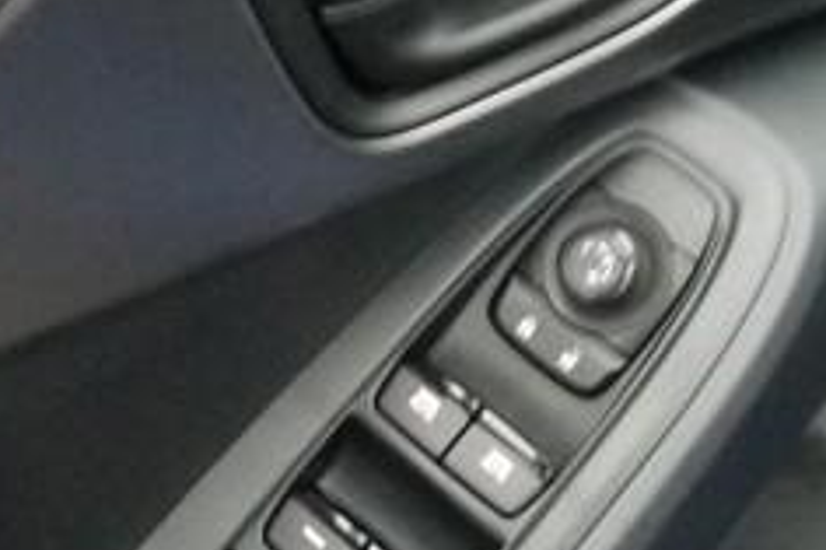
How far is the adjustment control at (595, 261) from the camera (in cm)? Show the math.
Endpoints: (601, 221), (601, 313)
True size ≈ 2.4 cm
Apparent size = 313 − 221 = 92 px
Focal length ≈ 1680 px
Distance = focal length × true size / apparent size = 1680 × 2.4 / 92 = 43.8 cm
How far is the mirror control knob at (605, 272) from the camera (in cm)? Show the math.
Endpoints: (599, 221), (599, 313)
True size ≈ 2.4 cm
Apparent size = 313 − 221 = 92 px
Distance = focal length × true size / apparent size = 1680 × 2.4 / 92 = 43.8 cm
